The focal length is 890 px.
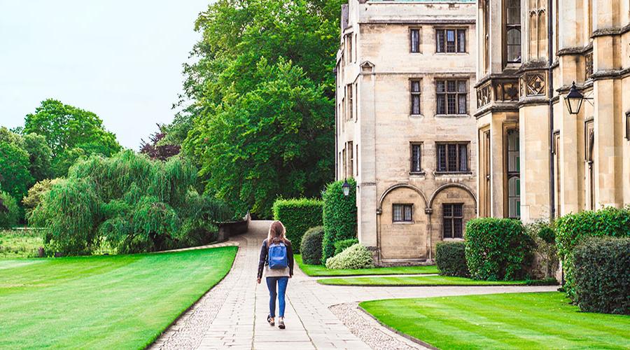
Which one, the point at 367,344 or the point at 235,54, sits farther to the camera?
the point at 235,54

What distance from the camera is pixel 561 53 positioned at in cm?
2394

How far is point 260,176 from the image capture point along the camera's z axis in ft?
176

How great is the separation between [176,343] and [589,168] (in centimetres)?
1291

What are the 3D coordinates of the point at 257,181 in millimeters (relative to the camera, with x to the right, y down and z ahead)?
(-3494, 402, 53875)

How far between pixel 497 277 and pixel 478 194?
458 centimetres

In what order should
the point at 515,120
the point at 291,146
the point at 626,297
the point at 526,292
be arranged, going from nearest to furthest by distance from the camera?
the point at 626,297 < the point at 526,292 < the point at 515,120 < the point at 291,146

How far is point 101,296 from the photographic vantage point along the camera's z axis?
86.1 feet

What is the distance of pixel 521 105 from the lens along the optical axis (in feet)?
91.4

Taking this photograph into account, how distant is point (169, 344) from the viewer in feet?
48.0

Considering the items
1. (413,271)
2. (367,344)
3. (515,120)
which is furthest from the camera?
(413,271)

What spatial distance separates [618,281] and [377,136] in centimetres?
2465

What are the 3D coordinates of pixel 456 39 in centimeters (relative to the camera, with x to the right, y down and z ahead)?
(663, -634, 4166)

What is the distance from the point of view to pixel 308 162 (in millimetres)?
55375

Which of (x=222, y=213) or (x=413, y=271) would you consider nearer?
(x=413, y=271)

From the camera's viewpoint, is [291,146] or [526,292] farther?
[291,146]

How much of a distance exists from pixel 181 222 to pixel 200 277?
20.5 meters

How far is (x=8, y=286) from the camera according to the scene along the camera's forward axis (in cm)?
3148

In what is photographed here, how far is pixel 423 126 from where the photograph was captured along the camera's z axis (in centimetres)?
4156

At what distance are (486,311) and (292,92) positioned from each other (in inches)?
1332

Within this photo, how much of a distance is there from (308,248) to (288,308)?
24682 millimetres

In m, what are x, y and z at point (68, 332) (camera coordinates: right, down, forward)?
(-4.54, 2.89, 16.38)

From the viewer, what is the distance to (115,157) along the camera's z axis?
2255 inches
